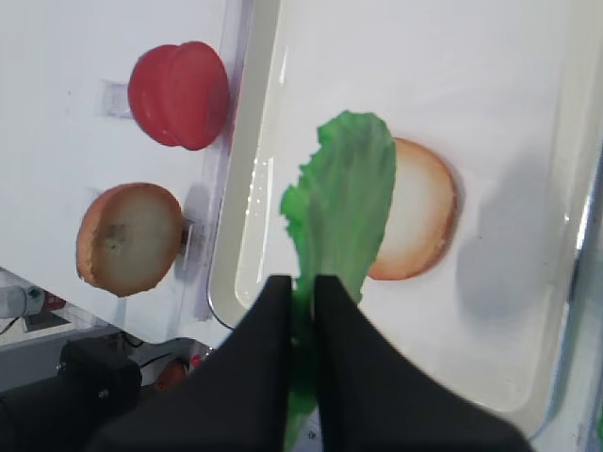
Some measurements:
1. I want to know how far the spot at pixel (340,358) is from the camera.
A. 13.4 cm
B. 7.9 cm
B.
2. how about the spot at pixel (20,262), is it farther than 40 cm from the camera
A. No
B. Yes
B.
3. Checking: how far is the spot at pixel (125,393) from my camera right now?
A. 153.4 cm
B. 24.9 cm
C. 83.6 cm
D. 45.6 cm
D.
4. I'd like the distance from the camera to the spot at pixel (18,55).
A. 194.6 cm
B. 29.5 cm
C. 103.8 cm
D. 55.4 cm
D.
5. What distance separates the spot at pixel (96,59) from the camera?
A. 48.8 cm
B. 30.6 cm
A.
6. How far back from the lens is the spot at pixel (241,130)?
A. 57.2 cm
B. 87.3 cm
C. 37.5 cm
C.
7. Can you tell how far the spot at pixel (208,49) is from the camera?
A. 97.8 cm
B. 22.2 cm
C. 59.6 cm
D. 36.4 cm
D.
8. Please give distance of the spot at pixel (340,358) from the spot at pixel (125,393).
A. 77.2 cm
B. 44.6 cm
B.
